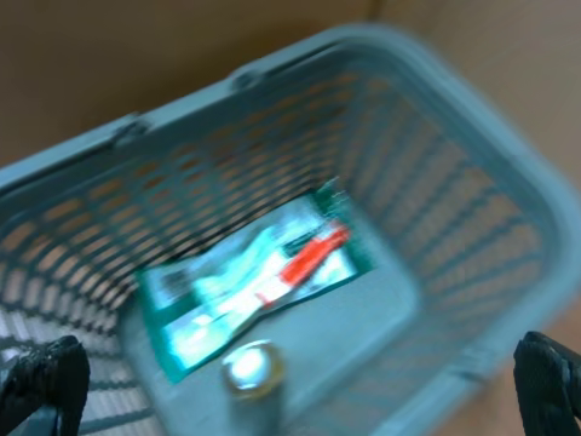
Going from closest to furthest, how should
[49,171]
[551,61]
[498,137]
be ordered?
[49,171]
[498,137]
[551,61]

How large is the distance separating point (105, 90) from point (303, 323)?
337 millimetres

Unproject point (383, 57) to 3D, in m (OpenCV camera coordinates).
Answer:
(0.084, -0.146, 0.352)

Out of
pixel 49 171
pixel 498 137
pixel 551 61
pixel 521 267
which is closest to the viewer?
pixel 49 171

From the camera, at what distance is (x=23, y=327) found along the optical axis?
1.026ft

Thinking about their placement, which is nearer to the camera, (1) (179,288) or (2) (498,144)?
(2) (498,144)

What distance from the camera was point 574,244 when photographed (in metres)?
0.272

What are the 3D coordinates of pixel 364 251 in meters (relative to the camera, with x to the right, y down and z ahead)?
(0.101, 0.045, 0.527)

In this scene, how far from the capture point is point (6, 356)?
0.276 meters

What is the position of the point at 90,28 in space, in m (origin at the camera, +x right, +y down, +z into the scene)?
(-0.168, -0.160, 0.338)

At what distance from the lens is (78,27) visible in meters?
0.332

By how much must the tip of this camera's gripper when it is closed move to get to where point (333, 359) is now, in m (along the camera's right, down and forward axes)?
(0.048, 0.137, 0.377)

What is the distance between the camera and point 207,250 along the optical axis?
1.619 feet

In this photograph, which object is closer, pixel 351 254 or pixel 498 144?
pixel 498 144

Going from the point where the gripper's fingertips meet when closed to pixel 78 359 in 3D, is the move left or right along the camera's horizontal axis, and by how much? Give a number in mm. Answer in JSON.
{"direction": "left", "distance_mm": 48}

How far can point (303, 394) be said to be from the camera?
0.455m

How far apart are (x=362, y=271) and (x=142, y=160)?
31.1cm

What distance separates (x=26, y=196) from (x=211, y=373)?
0.278m

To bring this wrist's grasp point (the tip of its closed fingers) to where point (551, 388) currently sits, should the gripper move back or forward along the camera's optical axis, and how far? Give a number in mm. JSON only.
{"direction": "back", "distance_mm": 22}

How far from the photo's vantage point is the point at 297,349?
47.6 centimetres

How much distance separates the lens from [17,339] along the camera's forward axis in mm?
297

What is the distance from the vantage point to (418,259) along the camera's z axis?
0.490m

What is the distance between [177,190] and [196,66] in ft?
0.473

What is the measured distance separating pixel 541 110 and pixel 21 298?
58.3 cm

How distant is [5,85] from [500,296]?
0.472 meters

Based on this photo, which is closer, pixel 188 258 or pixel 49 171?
pixel 49 171

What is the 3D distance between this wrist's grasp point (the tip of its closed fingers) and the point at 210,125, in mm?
276
